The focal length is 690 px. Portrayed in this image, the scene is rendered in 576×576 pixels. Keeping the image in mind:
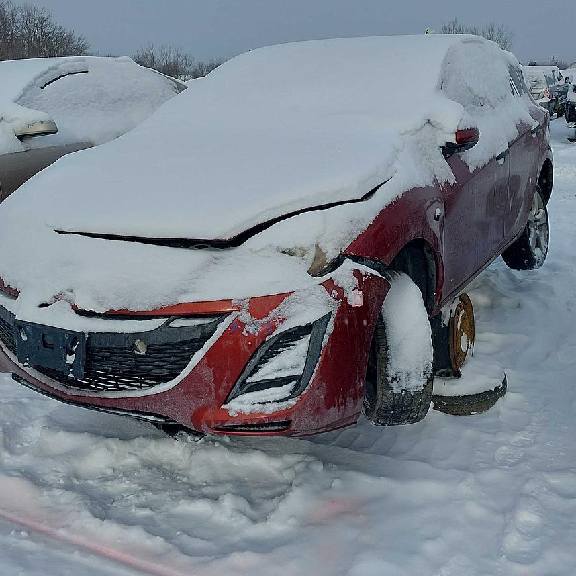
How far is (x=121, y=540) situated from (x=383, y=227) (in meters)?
1.31

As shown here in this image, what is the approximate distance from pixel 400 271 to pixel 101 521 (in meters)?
1.34

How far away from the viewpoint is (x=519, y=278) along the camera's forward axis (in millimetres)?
4803

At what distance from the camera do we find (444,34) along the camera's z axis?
151 inches

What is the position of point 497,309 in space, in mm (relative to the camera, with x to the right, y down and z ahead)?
(1257, 131, 4209)

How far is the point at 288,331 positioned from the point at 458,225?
129cm

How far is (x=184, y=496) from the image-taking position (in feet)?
7.98

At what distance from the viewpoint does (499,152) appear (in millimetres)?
3546

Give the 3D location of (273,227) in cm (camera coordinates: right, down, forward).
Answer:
(-4, -19, 214)

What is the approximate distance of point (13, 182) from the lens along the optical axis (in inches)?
161

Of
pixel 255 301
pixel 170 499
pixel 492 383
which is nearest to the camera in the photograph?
pixel 255 301

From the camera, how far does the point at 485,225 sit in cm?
341

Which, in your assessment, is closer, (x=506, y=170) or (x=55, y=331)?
(x=55, y=331)

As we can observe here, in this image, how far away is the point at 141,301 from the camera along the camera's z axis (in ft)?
6.72

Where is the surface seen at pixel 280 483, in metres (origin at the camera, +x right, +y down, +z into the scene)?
(-0.03, 0.71, 2.52)

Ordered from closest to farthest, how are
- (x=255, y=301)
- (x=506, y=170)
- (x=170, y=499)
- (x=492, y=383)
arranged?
(x=255, y=301) → (x=170, y=499) → (x=492, y=383) → (x=506, y=170)

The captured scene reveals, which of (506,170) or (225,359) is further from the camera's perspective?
(506,170)

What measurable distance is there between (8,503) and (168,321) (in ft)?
3.15

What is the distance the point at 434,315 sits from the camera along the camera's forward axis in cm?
291

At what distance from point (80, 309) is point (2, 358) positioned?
576mm

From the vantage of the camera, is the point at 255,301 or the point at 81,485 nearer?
the point at 255,301

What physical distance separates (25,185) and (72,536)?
144cm

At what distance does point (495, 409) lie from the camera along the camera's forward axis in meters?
3.06
